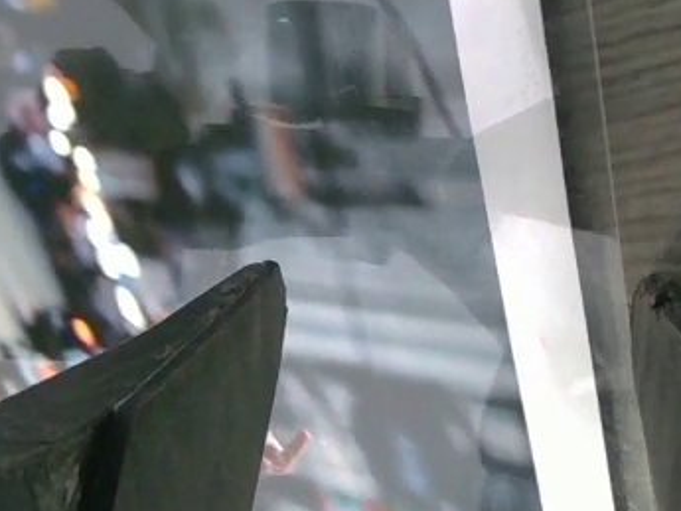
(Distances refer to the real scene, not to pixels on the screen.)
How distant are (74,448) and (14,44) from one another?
178 millimetres

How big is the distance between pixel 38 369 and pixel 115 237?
3.37 inches

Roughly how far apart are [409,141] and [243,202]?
5.2cm

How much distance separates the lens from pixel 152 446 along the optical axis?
96 mm

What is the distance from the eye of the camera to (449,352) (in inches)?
6.92

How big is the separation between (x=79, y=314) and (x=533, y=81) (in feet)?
0.572

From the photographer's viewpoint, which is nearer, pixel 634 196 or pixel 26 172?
pixel 634 196

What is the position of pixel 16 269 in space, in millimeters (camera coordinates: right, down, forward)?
(-98, 3, 281)

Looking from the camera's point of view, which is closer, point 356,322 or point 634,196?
point 634,196

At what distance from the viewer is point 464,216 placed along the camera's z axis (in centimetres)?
15.9

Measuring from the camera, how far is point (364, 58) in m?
0.159

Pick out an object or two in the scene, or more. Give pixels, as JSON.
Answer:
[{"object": "clear sheet", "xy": [543, 2]}]

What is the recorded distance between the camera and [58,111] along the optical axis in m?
0.231

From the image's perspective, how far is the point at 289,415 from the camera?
0.221m

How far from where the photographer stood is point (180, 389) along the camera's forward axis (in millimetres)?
103

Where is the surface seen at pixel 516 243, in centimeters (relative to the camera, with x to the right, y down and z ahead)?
(3.2, -0.2, 15.4)

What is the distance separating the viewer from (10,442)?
8.2 centimetres

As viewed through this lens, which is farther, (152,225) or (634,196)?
(152,225)
